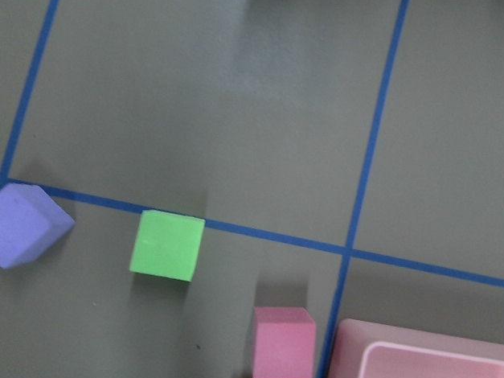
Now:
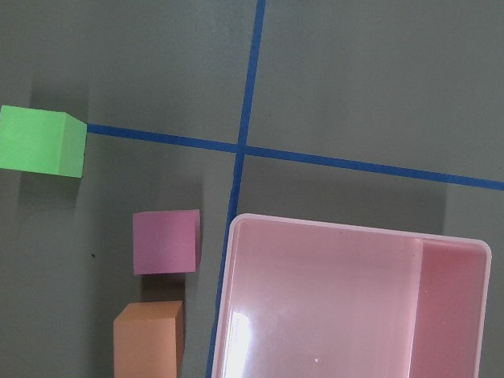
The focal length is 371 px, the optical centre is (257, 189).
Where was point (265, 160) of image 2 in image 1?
[369, 264]
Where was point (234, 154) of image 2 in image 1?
[340, 256]
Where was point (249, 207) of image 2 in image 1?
[351, 309]
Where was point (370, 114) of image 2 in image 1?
[470, 225]
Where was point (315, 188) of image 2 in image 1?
[413, 294]
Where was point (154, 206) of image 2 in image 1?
[261, 302]
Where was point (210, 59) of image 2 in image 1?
[324, 163]
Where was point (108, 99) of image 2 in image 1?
[226, 195]
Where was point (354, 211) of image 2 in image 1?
[448, 318]
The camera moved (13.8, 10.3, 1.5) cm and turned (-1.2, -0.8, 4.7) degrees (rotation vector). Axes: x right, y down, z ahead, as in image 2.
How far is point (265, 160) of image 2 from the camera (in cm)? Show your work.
Match in image 1: (369, 264)
Lens distortion: small
Corrected for the turn = (369, 264) rotated by (1.2, 0.8, -4.7) degrees = (380, 247)
Parallax in x = 380 − 265 = 115 px
Pixels from centre = 380 − 257 = 123 px
Depth = (focal length × move right − pixels from centre × move ahead) / parallax = (371 × 13.8 − 123 × 1.5) / 115 = (5119.8 − 184.5) / 115 = 4935.3 / 115 = 42.9 cm
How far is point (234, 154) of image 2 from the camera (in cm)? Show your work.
Match in image 1: (340, 256)
Lens distortion: small
Corrected for the turn = (340, 256) rotated by (1.2, 0.8, -4.7) degrees = (350, 241)
Parallax in x = 350 − 234 = 116 px
Pixels from centre = 350 − 257 = 93 px
Depth = (focal length × move right − pixels from centre × move ahead) / parallax = (371 × 13.8 − 93 × 1.5) / 116 = (5119.8 − 139.5) / 116 = 4980.3 / 116 = 42.9 cm
